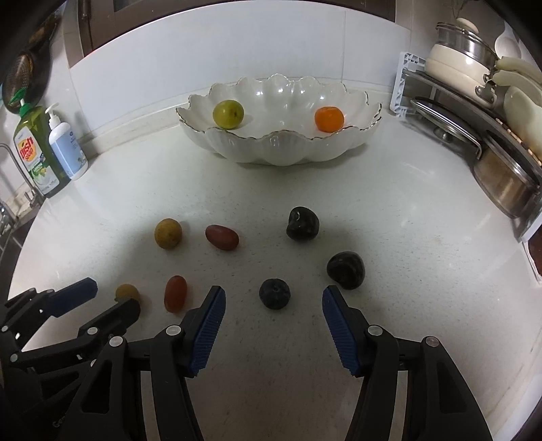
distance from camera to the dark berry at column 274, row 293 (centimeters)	13.9
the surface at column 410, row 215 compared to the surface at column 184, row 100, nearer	surface at column 410, row 215
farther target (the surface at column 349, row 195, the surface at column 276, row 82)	surface at column 276, row 82
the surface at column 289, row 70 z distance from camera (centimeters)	32.9
